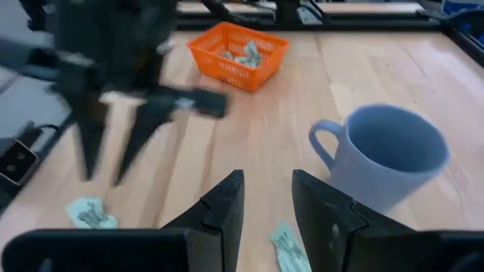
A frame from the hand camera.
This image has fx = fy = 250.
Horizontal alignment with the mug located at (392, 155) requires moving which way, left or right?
right
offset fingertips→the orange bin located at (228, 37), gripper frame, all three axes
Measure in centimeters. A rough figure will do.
left by 4 / up by 7 / forward by 43
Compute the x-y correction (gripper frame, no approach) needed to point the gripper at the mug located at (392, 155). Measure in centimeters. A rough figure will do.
right by 15 / down by 5
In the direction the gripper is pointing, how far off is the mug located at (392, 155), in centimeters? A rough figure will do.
14
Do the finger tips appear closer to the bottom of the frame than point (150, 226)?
no
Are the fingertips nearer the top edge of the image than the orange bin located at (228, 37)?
no
